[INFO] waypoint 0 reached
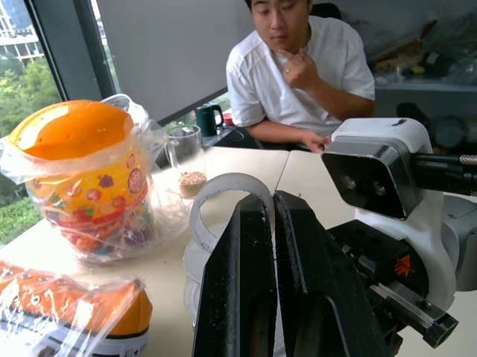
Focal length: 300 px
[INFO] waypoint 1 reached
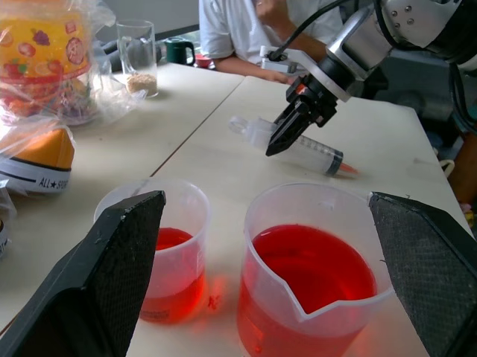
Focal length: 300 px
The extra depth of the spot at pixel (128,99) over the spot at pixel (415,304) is 16.5 in.
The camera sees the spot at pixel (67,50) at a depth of 15.0 in.
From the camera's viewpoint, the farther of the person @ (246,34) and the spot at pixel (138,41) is the person @ (246,34).
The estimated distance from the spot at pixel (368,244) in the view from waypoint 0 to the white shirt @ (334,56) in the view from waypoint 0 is 35.6 in.
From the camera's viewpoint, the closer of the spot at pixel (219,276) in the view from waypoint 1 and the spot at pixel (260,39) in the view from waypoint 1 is the spot at pixel (219,276) in the view from waypoint 1.
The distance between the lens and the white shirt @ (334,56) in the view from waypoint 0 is 35.7 in.
